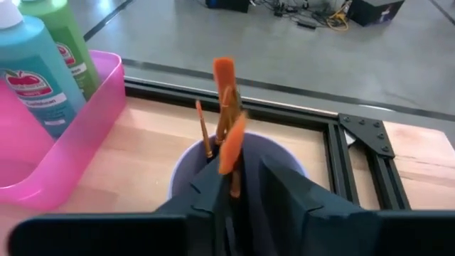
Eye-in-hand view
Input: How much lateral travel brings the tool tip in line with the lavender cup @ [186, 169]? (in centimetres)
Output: left by 3.3 centimetres
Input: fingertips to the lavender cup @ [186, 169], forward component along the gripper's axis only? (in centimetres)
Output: 1.8 centimetres
